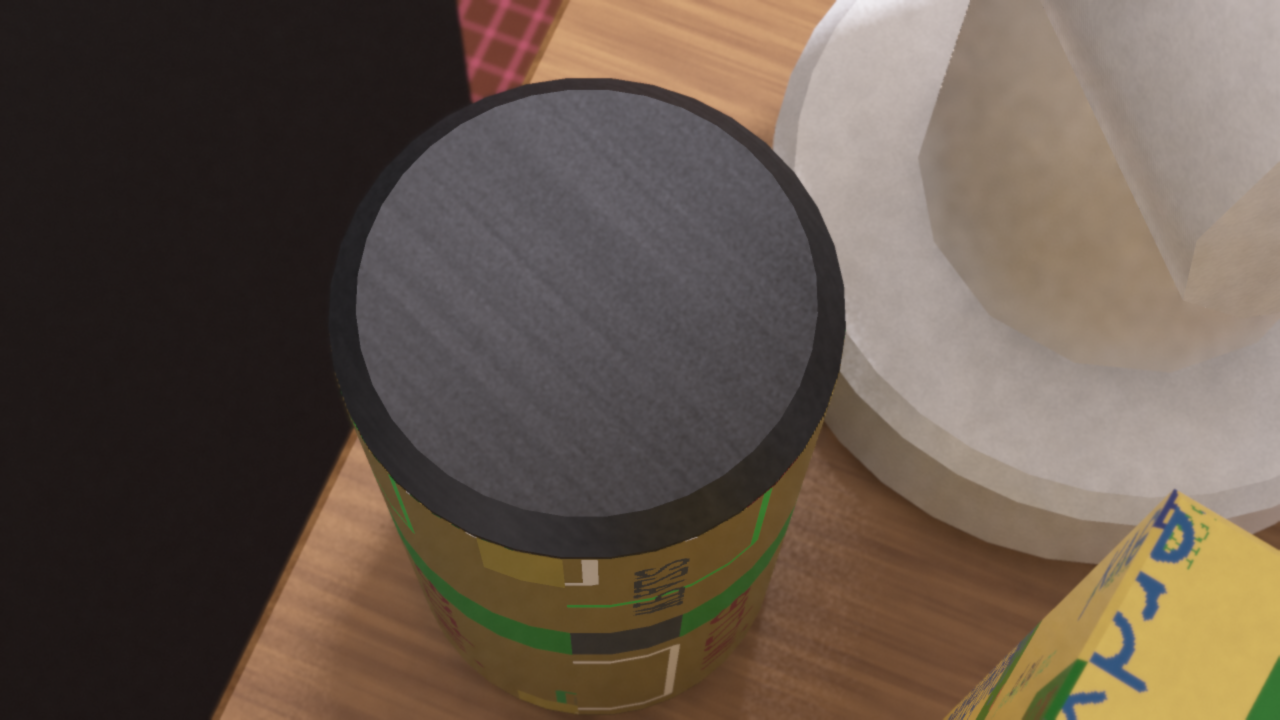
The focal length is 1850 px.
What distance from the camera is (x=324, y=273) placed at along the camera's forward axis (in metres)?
1.00

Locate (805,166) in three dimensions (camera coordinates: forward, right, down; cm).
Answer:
(33.6, 3.0, -3.5)

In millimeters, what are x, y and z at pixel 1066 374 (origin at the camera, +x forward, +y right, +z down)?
(322, 74, 3)

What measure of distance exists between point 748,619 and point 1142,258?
92 mm

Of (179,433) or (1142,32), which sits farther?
(179,433)

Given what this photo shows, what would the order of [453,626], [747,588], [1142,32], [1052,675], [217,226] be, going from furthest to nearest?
[217,226], [453,626], [747,588], [1142,32], [1052,675]

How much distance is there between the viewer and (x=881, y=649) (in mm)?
340

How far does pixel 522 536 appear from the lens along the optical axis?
0.735ft

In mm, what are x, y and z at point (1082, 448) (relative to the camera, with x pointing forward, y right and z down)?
(318, 76, 15)

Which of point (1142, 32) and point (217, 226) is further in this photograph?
point (217, 226)

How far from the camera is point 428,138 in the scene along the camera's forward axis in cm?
24.2

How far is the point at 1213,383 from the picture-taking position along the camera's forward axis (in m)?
0.32

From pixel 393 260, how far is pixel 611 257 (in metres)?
0.03

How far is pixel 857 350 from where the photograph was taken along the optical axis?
0.32 m

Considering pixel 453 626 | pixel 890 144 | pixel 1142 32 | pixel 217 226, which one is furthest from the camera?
pixel 217 226

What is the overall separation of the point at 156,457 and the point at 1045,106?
0.66 meters

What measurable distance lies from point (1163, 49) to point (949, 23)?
0.495ft

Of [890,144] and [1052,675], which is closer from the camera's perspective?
[1052,675]

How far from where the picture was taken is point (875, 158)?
1.103ft

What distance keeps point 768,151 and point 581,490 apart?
5.3cm

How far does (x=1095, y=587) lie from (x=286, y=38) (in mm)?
703

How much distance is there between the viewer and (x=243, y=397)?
0.95 metres

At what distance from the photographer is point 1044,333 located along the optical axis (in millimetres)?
320
